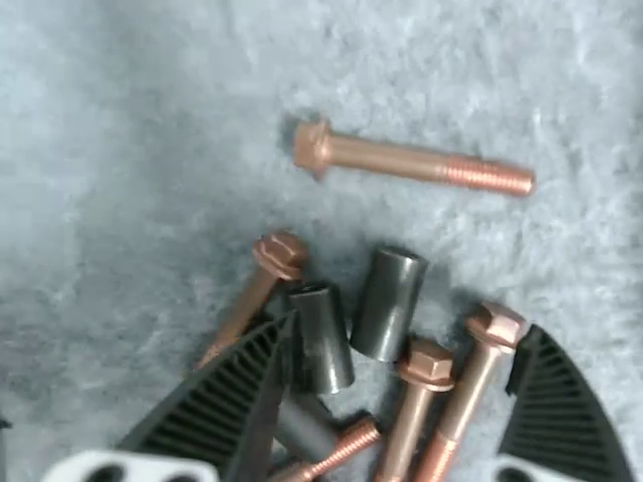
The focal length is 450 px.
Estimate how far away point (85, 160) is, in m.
0.17
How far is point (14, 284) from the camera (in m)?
0.18
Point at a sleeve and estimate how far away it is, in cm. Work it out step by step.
Position in the image: (391, 304)
Opposite edges: (371, 357), (402, 249)
Span in pixels = √((402 - 371)² + (357 - 249)²) = 112 px
Real span ≈ 3.5 cm
Distance = focal length × real span / span in pixels = 450 × 3.5 / 112 = 14.1 cm
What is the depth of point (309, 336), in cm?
14.5
